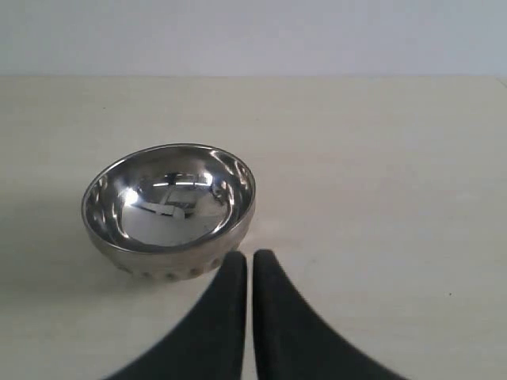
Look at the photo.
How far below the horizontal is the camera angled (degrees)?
39°
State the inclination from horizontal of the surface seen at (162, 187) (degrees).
20°
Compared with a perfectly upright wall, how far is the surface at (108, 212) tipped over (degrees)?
39°
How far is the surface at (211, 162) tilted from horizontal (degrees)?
66°
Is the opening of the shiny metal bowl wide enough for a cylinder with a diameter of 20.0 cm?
nope
